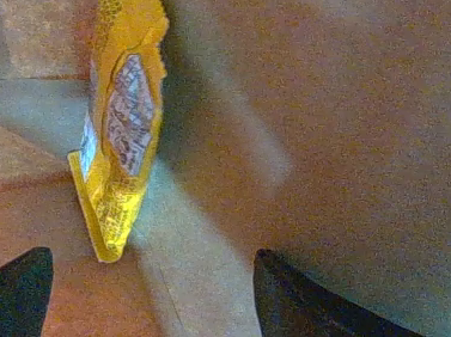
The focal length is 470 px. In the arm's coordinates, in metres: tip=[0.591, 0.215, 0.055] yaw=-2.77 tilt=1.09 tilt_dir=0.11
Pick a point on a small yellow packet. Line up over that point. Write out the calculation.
Small yellow packet: at (111, 164)
Where the gripper would land: (234, 230)
Offset right in the image ≈ -0.057 m
Offset up in the image ≈ 0.002 m
Image right, in the arm's axes = (cos(yaw), sin(yaw)) = (cos(-2.77), sin(-2.77)) = (-0.932, -0.363)
Image up, in the arm's axes = (-sin(yaw), cos(yaw)) = (0.363, -0.932)
Move = offset right × image right + offset up × image up = -0.057 × (-0.932, -0.363) + 0.002 × (0.363, -0.932) = (0.054, 0.019) m
New position = tip + move = (0.591, 0.215) + (0.054, 0.019) = (0.645, 0.234) m
Distance to move = √(0.054² + 0.019²) = 0.057 m
Lined up before moving (within 0.02 m)? 0.057 ≥ 0.02, so no
